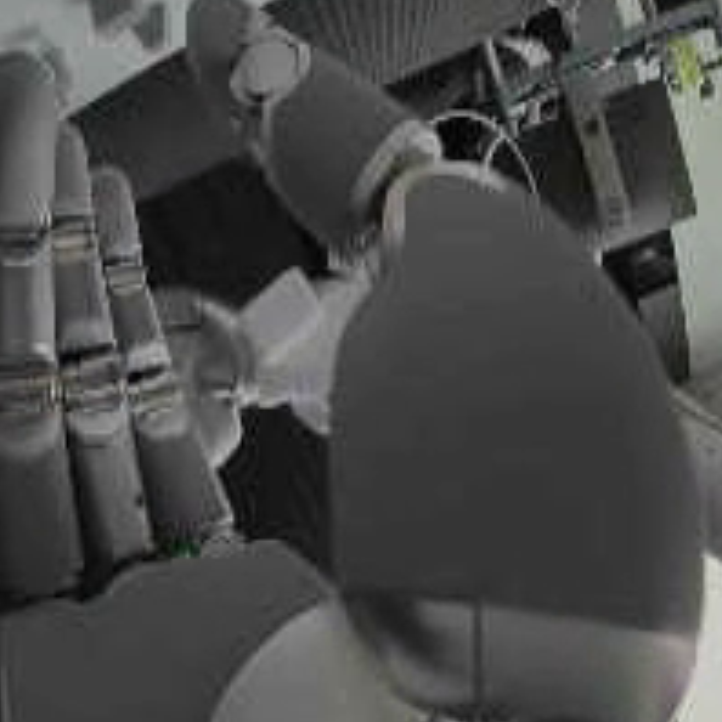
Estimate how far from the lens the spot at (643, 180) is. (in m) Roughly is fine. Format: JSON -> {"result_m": 1.19}
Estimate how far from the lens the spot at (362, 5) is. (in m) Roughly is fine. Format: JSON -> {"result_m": 0.35}
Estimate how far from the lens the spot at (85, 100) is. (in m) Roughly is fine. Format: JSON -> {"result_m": 0.27}
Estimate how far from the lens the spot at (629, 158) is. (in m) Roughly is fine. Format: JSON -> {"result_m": 1.19}
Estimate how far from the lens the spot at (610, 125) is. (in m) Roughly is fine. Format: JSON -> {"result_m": 1.19}
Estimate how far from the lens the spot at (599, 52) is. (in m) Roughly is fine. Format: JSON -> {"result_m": 1.12}
